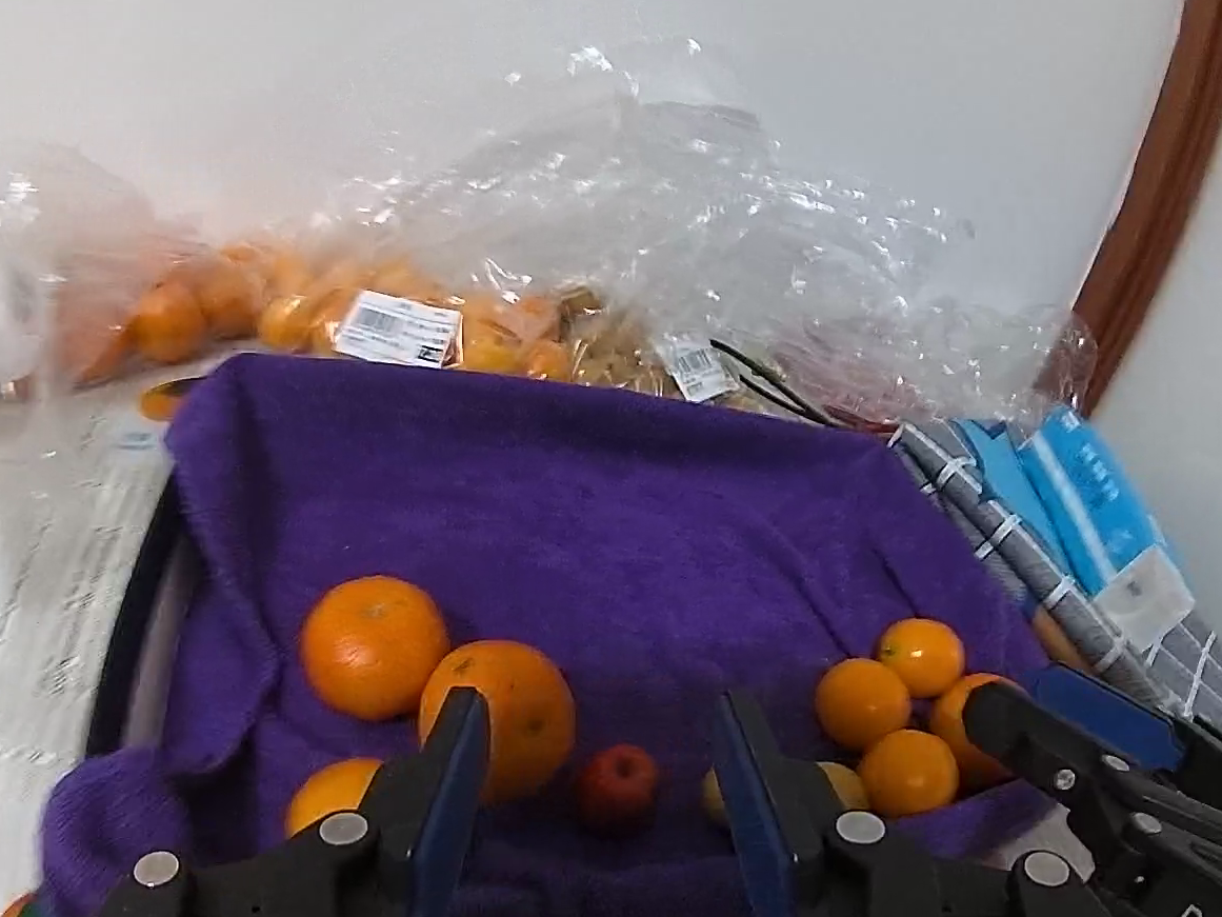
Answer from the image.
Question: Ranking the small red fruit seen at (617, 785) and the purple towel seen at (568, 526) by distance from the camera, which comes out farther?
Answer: purple towel

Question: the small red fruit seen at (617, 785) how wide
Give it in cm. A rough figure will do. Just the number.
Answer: 2

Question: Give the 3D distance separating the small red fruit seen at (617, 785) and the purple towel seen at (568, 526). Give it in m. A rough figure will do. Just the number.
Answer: 0.12

